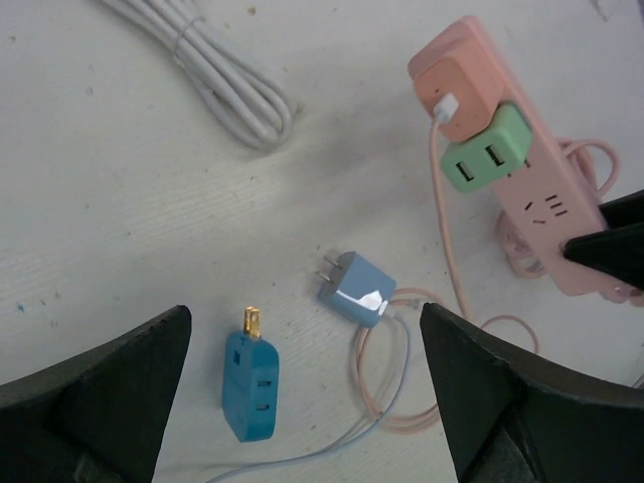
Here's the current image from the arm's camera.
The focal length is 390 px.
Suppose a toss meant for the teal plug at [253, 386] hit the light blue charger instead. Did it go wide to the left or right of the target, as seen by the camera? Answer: Right.
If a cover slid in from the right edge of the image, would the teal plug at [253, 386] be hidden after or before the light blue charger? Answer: After.
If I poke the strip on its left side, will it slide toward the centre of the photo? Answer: No.
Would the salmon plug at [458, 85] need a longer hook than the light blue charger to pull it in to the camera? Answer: No.
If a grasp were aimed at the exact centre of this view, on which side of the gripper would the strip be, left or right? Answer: Right.
